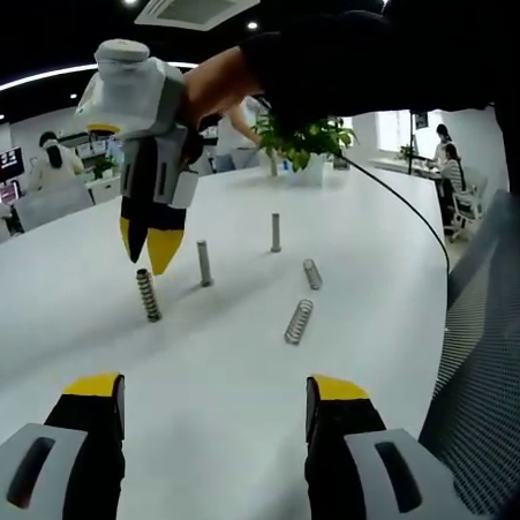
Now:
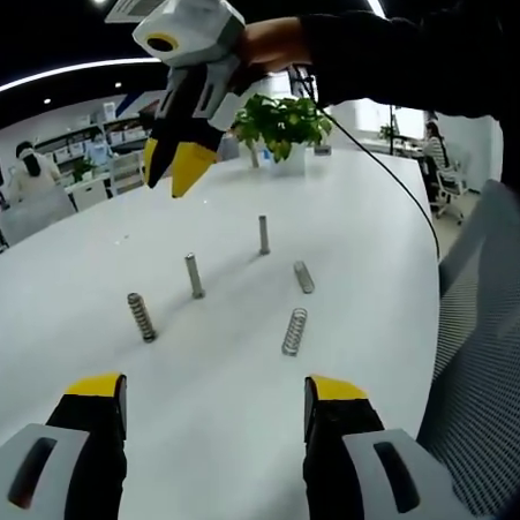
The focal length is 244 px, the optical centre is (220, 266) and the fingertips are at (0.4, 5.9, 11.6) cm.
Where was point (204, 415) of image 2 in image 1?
[205, 403]
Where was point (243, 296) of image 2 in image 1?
[251, 287]
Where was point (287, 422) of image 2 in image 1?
[288, 413]
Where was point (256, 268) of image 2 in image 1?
[266, 263]
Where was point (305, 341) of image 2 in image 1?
[309, 331]
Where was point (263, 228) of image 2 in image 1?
[276, 227]
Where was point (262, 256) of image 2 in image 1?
[272, 254]
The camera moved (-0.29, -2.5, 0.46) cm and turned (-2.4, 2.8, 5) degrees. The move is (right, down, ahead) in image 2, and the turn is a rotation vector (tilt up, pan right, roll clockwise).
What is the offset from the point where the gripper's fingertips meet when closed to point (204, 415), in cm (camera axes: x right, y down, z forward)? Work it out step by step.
Match in image 1: (205, 403)
Lens distortion: too large to triangulate
Depth by eye ≈ 16.5 cm
Right of the camera ≈ -1.3 cm
Down from the camera ≈ 11.7 cm
Offset = (right, down, depth) - fingertips = (-1.3, 11.7, 16.5) - (0.4, 5.9, 11.6) = (-1.7, 5.8, 4.9) cm
Is that point where the fingertips would close? no
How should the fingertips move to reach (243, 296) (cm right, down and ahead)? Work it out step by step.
Match in image 1: (251, 287)
Lens distortion: small
With the camera's turn undone = (251, 287) rotated by (2.4, -2.8, -5) degrees = (240, 274)
Parallax in y = 274 - 296 = -22 px
Pixels from centre = 274 - 266 = 8 px
Depth = (focal length · move down - pixels from centre · move ahead) / parallax = (244 · (-2.5) - 8 · 0.46) / (-22) = (-610 - 3.68) / (-22) = -613.68 / (-22) = 27.9 cm
Right of the camera = (x - centre x) · depth / focal length = (243 - 220) · 27.9 / 244 = 2.6 cm
Down from the camera = (y - centre y) · depth / focal length = (296 - 266) · 27.9 / 244 = 3.4 cm
Offset = (right, down, depth) - fingertips = (2.6, 3.4, 27.9) - (0.4, 5.9, 11.6) = (2.2, -2.5, 16.3) cm
Is that point where the fingertips would close? no
